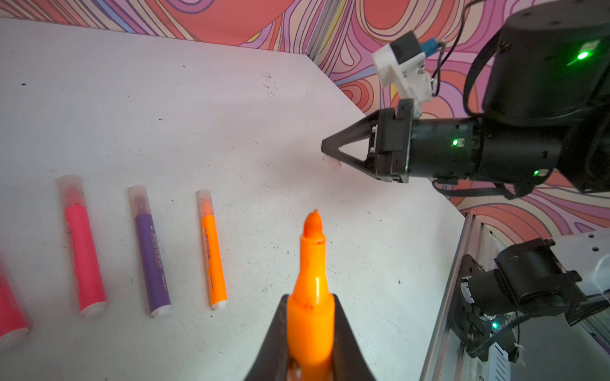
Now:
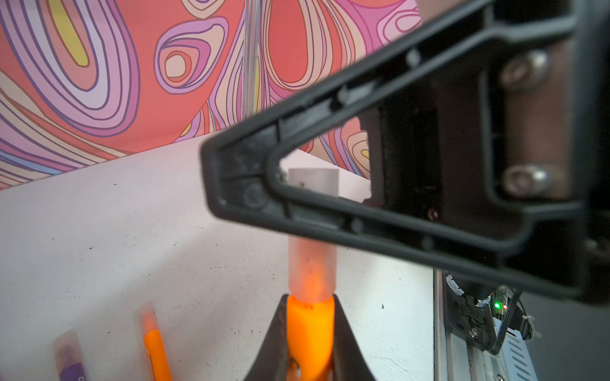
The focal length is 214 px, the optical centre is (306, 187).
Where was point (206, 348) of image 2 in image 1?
[249, 249]
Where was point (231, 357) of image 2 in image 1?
[268, 265]
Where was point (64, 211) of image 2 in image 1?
[138, 74]
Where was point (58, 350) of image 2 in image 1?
[135, 197]
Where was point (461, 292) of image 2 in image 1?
[471, 301]
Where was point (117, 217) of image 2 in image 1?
[184, 100]
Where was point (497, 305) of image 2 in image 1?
[494, 325]
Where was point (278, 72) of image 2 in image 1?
[365, 11]
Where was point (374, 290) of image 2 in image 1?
[396, 265]
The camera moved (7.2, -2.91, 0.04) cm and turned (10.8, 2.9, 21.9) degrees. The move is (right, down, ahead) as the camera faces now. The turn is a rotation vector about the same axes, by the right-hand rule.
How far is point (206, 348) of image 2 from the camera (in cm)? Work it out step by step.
Match in image 1: (249, 249)
Lens distortion: small, but non-square pixels can throw off triangulation
Depth ≈ 24.3 cm
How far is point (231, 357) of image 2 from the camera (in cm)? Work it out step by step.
Match in image 1: (268, 265)
Lens distortion: small, but non-square pixels can throw off triangulation
Depth ≈ 24.0 cm
